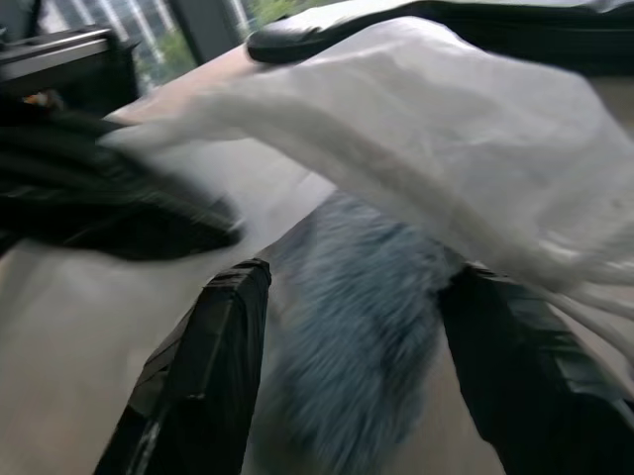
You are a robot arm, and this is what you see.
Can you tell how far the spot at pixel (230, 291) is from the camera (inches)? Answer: The z-distance from the camera to the spot at pixel (230, 291) is 2.9 inches.
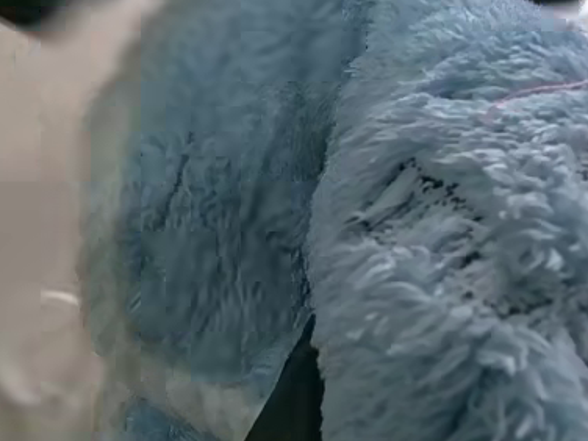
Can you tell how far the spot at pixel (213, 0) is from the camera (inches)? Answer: The z-distance from the camera to the spot at pixel (213, 0) is 4.1 inches.
